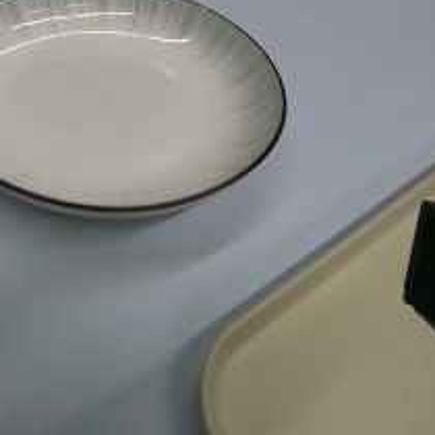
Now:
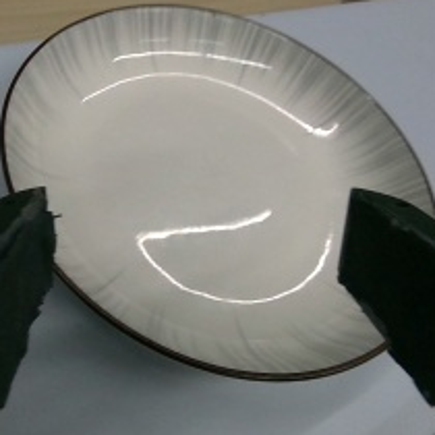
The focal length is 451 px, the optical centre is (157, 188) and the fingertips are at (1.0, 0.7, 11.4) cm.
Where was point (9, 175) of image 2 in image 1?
out of view
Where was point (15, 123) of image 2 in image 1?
out of view
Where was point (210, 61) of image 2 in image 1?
[104, 19]
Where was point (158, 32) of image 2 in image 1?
[54, 2]
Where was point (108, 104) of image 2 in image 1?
[17, 61]
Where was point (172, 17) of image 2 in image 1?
out of view
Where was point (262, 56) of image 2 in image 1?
[146, 9]
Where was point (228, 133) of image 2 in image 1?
[126, 72]
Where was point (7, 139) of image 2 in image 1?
out of view
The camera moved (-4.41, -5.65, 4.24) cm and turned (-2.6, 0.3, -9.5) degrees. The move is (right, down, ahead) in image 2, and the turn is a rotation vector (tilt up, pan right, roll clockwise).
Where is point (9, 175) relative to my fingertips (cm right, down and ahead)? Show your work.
In image 1: out of view, so can't triangulate
Depth ≈ 14.8 cm
Right of the camera = (x − centre x) × depth ÷ focal length = (9 − 157) × 14.8 ÷ 451 = -4.9 cm
Down from the camera = (y − centre y) × depth ÷ focal length = (175 − 188) × 14.8 ÷ 451 = -0.4 cm
From the fingertips = (right, down, depth) − fingertips = (-4.9, -0.4, 14.8) − (1.0, 0.7, 11.4) = (-5.9, -1.1, 3.4) cm
Between the fingers? no
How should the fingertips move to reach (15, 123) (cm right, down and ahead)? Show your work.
In image 1: out of view, so can't triangulate
Depth ≈ 16.9 cm
Right of the camera = (x − centre x) × depth ÷ focal length = (15 − 157) × 16.9 ÷ 451 = -5.3 cm
Down from the camera = (y − centre y) × depth ÷ focal length = (123 − 188) × 16.9 ÷ 451 = -2.4 cm
From the fingertips = (right, down, depth) − fingertips = (-5.3, -2.4, 16.9) − (1.0, 0.7, 11.4) = (-6.3, -3.1, 5.5) cm
Between the fingers? no
